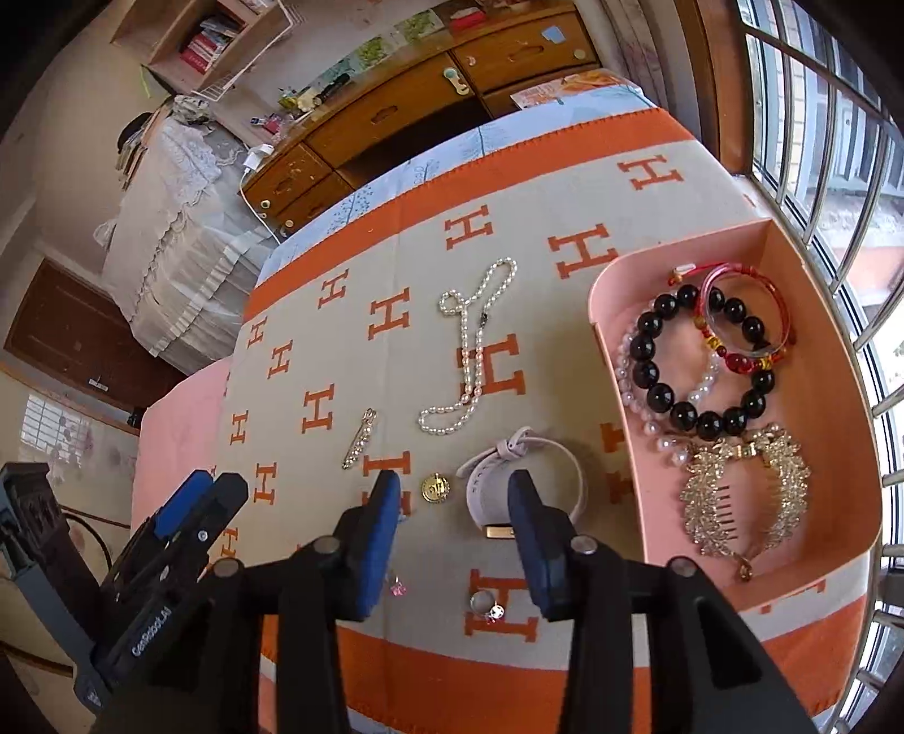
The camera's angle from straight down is 38°.
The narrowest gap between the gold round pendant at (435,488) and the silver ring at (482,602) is 6cm.
